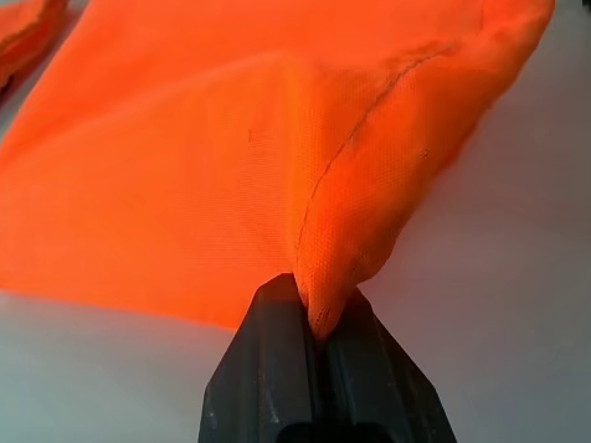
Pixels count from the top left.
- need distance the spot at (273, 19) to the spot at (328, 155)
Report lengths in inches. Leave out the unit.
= 4.5
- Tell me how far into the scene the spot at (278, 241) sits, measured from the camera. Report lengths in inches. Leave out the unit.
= 4.0
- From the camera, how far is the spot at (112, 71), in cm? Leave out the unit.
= 20.3
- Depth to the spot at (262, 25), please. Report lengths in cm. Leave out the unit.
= 18.0
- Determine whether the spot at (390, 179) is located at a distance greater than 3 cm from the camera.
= yes
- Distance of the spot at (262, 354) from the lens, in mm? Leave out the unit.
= 66
